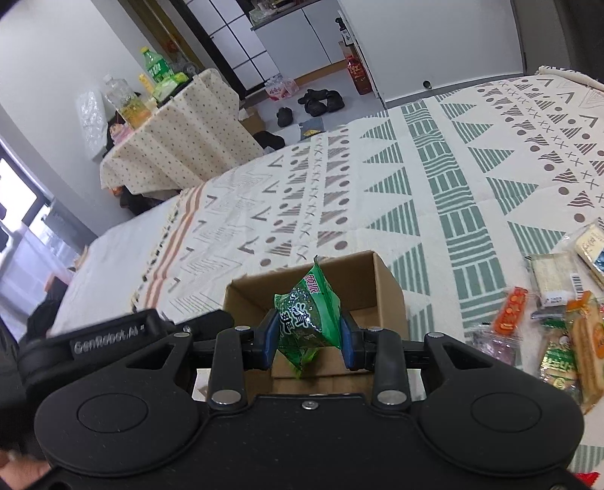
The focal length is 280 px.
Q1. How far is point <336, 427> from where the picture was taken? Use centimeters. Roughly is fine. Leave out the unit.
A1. 5

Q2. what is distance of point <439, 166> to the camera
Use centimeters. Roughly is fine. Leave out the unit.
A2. 38

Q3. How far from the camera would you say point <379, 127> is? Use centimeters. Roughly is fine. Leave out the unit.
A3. 51

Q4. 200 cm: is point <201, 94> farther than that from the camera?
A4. no

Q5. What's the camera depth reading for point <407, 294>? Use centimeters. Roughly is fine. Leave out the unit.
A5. 28

